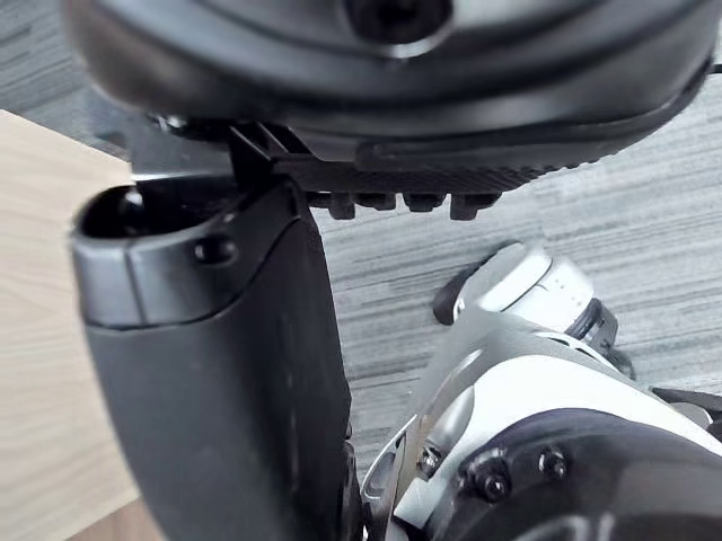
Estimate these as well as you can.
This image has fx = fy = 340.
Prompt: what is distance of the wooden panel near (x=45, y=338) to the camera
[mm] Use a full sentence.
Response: Seen from the camera, the wooden panel near (x=45, y=338) lies at a depth of 312 mm.

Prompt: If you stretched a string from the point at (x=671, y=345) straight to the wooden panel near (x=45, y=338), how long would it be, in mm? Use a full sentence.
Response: The segment joining the point at (x=671, y=345) and the wooden panel near (x=45, y=338) has a length of 753 mm.

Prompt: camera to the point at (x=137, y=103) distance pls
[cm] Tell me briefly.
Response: The point at (x=137, y=103) sits 5.1 cm from the camera.

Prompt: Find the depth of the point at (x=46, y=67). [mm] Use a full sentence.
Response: The camera is separated from the point at (x=46, y=67) by 730 mm.

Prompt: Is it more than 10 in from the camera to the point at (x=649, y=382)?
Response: Yes.

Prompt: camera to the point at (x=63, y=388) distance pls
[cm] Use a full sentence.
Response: In this image, the depth of the point at (x=63, y=388) is roughly 32.0 cm.

